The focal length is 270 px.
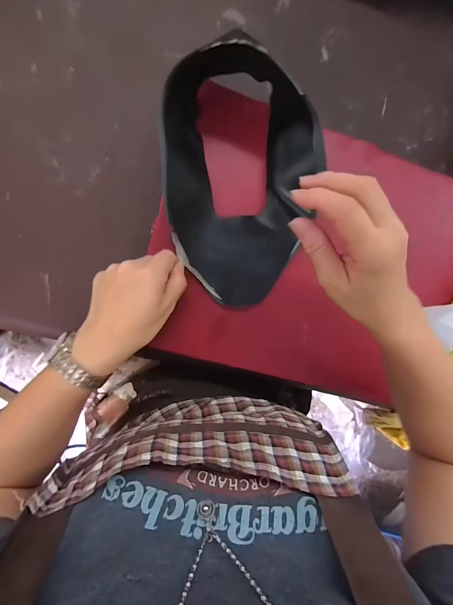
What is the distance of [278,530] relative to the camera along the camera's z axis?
7.94 inches

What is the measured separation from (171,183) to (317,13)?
0.287m

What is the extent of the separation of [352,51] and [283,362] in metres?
0.389

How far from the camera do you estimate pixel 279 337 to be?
0.343 meters

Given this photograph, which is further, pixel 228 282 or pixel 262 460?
pixel 228 282

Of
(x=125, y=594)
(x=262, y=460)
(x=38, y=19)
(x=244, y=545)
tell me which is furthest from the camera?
(x=38, y=19)

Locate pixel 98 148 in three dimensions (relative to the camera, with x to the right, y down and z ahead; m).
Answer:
(-0.143, -0.173, 0.308)

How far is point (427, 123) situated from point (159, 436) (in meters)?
0.490

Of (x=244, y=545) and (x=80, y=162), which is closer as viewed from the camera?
(x=244, y=545)

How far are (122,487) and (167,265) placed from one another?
0.187 meters

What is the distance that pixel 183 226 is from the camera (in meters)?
0.283

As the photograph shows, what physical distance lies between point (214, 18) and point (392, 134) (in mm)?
254

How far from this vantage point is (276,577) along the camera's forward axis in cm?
17.2

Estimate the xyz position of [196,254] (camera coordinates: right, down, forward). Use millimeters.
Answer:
(-33, -53, 303)

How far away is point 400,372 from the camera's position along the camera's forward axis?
10.04 inches

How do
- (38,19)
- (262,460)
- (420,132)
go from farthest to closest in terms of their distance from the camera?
(420,132) > (38,19) > (262,460)

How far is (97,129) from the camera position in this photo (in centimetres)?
30.5

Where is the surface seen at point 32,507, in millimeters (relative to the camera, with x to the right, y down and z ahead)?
(-135, 142, 190)

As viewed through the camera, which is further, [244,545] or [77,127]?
[77,127]

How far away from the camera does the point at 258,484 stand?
8.82 inches

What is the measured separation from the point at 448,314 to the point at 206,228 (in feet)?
1.075

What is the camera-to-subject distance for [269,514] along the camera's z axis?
0.210 meters

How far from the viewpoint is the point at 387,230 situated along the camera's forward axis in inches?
7.30
